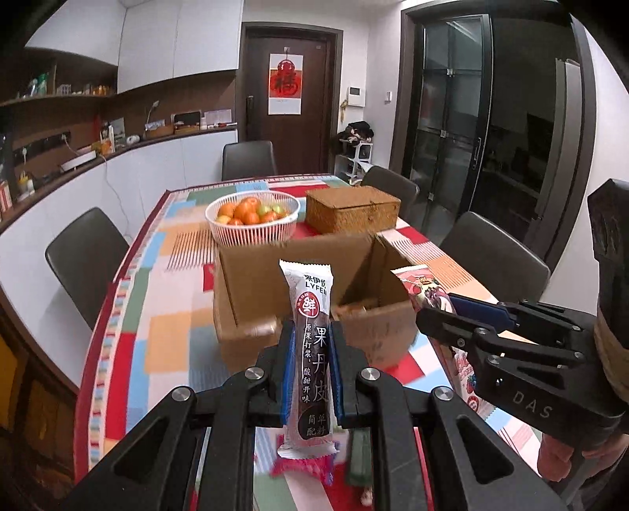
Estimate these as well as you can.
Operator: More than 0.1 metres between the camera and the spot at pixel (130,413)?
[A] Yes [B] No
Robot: A
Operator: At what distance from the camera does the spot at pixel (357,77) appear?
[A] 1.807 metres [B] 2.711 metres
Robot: A
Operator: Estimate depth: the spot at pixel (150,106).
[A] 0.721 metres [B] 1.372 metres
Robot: B
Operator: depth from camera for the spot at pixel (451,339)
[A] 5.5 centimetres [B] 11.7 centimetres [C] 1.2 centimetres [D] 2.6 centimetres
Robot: B
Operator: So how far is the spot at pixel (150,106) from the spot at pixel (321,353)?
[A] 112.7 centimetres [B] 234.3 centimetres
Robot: B
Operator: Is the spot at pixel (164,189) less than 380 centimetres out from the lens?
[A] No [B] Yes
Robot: B
